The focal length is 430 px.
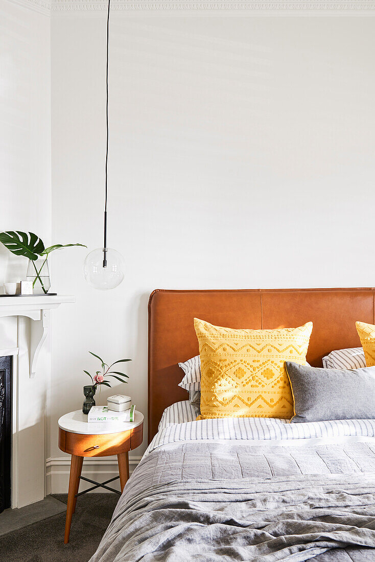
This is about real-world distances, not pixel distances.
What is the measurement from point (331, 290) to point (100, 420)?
1556 mm

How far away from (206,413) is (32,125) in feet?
6.43

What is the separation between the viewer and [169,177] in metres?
2.73

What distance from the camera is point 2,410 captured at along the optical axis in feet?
8.18

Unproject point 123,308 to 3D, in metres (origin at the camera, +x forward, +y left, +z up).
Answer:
(2.72, 0.40, -0.17)

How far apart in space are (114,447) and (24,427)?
2.28ft

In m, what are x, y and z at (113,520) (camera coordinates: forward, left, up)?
(1.45, 0.25, -0.80)

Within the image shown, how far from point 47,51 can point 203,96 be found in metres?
1.00

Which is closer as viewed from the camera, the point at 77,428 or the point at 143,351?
the point at 77,428

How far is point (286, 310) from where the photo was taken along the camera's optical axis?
8.69 ft

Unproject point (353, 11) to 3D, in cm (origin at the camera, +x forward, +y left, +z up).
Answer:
(274, -105, 170)

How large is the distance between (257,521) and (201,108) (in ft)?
7.69

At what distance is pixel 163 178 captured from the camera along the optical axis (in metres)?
2.73

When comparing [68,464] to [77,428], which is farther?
[68,464]

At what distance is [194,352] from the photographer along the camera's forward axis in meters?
2.63

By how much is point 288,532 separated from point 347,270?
193cm

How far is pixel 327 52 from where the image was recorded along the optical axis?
2.75 m

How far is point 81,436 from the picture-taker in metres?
2.19

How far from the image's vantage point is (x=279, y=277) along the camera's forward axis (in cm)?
274

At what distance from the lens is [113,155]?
272 cm
